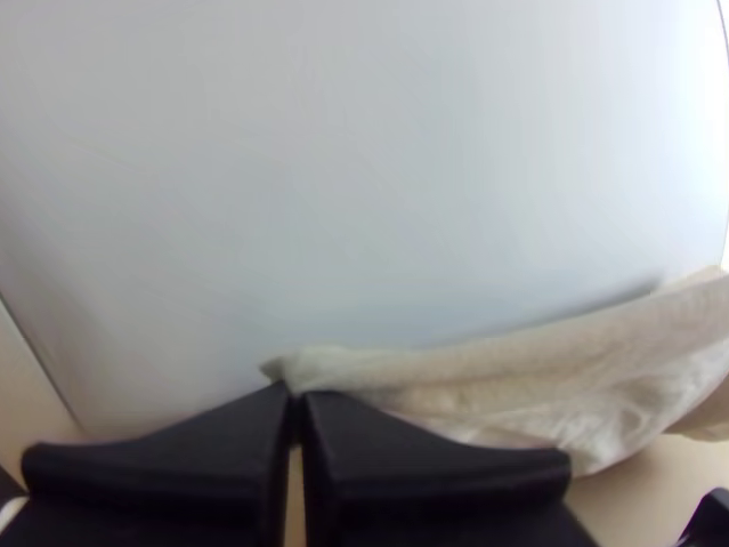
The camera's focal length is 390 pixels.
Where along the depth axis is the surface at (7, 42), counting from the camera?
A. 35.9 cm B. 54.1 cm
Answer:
A.
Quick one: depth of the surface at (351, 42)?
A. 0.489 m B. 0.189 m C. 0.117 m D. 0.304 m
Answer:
A.
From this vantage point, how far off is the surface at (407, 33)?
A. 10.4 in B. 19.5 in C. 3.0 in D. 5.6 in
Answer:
B.
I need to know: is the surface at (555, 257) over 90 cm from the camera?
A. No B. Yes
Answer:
A.
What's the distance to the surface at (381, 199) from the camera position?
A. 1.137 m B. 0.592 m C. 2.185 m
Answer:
B.
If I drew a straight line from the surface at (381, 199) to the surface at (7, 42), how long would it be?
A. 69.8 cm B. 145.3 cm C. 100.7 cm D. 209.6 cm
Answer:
A.
